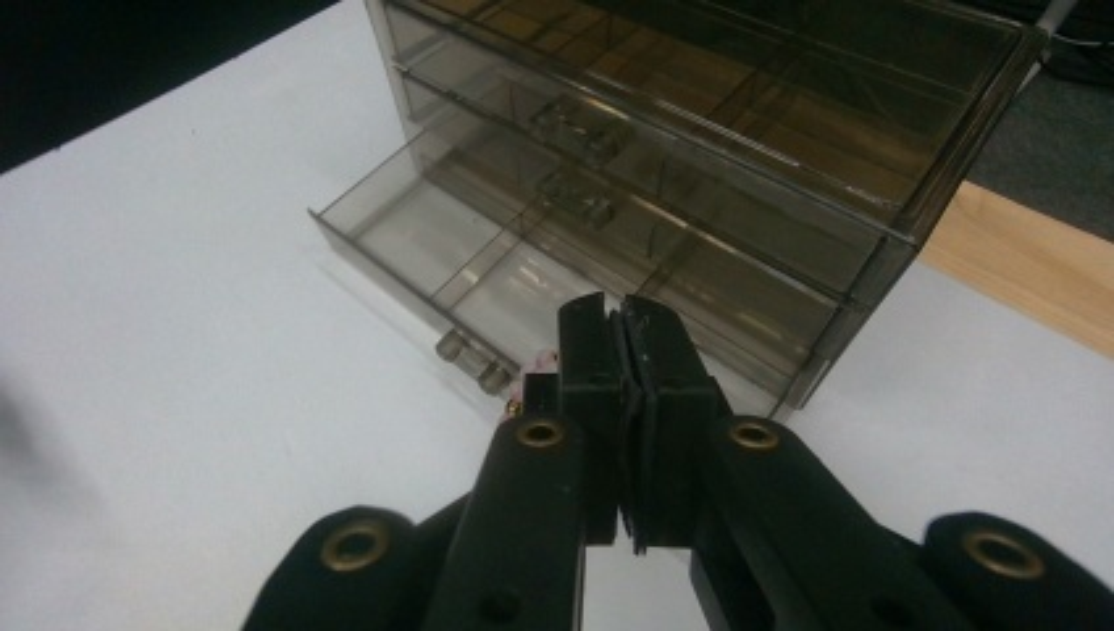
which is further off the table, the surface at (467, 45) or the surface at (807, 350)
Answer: The surface at (467, 45)
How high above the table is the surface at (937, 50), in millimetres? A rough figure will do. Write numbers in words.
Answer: Eighty-eight millimetres
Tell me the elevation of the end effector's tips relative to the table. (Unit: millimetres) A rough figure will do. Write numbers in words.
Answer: One hundred twenty-six millimetres
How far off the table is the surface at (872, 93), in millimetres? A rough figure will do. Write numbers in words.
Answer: Sixty-five millimetres
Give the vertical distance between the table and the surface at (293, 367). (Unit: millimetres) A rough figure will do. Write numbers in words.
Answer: Zero millimetres
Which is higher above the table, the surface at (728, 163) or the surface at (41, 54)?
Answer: The surface at (728, 163)
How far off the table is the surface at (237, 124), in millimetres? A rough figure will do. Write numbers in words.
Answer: Zero millimetres
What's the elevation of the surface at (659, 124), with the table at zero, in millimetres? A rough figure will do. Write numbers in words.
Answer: One hundred two millimetres
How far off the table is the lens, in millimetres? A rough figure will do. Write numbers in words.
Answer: Two hundred twenty-four millimetres
